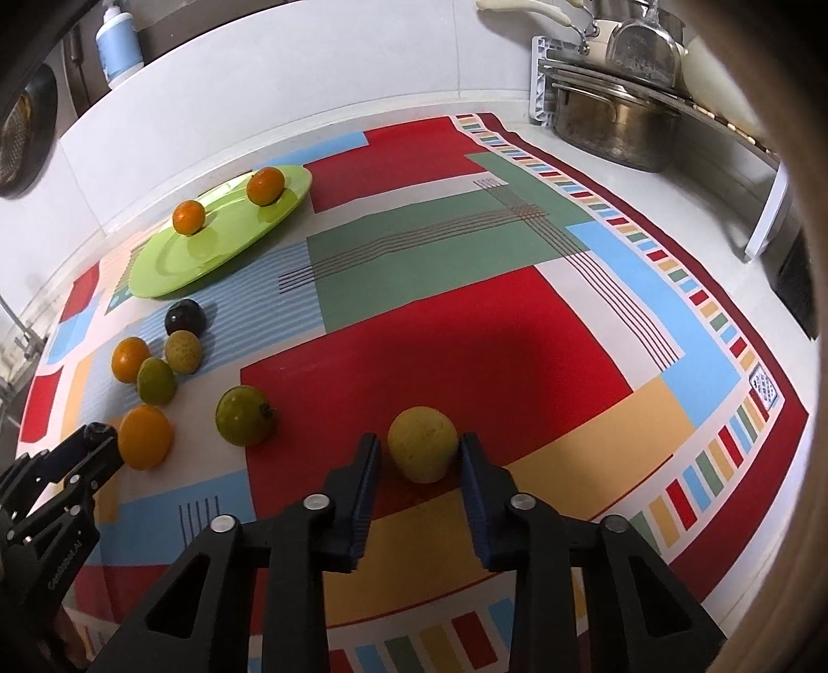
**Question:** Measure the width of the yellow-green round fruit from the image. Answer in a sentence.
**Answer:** The width of the yellow-green round fruit is 2.6 cm.

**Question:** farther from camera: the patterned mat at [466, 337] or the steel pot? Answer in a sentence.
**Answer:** Given the patterned mat and the steel pot, the farther one from the lens is the steel pot.

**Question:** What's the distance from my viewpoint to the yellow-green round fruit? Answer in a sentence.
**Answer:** The distance from the camera to the yellow-green round fruit is 10.5 cm.

